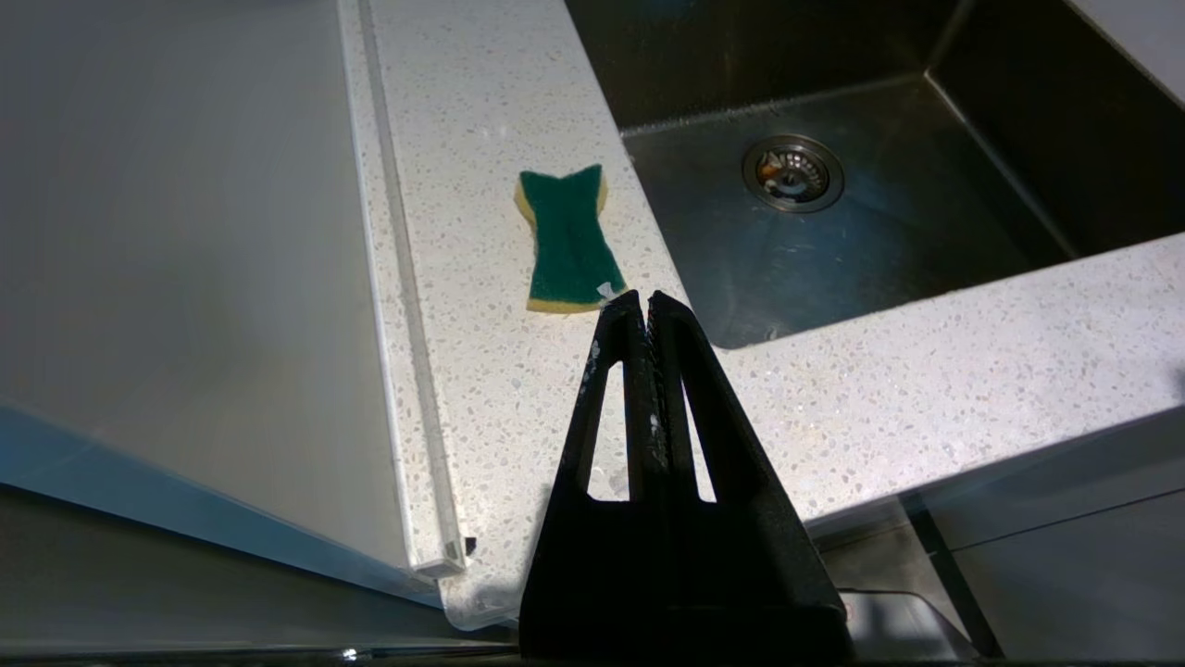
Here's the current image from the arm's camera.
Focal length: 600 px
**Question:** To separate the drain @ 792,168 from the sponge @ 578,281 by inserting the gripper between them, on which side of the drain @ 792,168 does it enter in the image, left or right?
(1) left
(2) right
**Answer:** (1)

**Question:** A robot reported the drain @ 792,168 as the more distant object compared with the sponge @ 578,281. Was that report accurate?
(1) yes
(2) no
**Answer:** (1)

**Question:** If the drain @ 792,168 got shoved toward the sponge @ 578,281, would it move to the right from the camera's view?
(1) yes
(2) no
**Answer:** (2)

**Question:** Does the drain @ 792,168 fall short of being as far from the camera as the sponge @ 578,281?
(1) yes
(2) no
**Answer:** (2)

